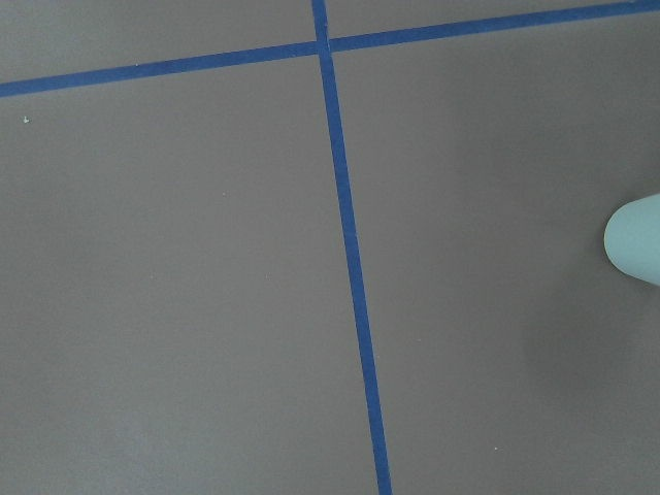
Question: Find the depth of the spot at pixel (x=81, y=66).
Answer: Roughly 35.2 cm

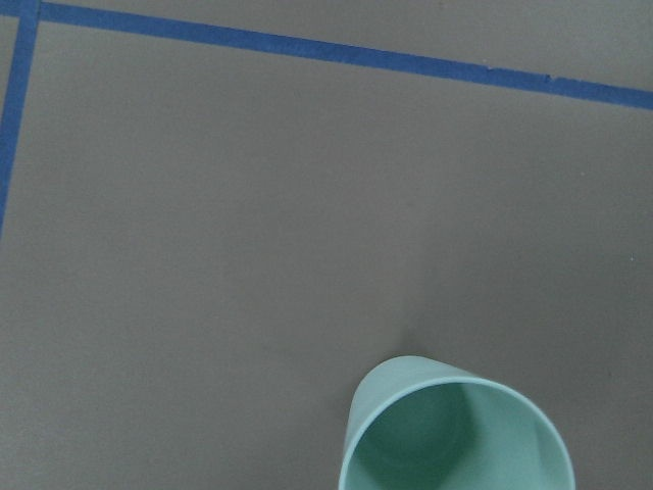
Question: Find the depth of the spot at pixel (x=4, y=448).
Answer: Roughly 22.7 cm

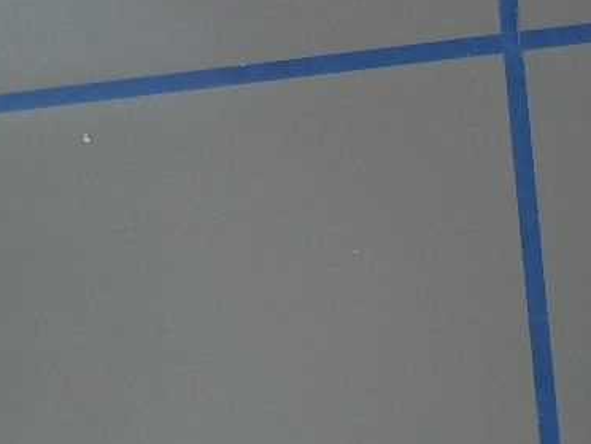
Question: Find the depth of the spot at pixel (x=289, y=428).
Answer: Roughly 37.9 cm

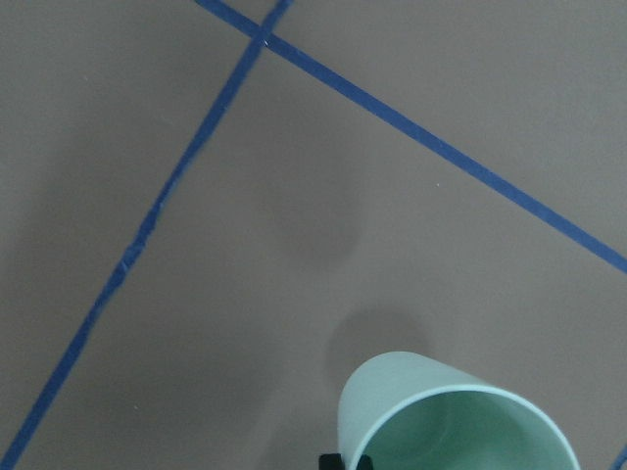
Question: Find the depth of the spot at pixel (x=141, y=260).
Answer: Roughly 30.3 cm

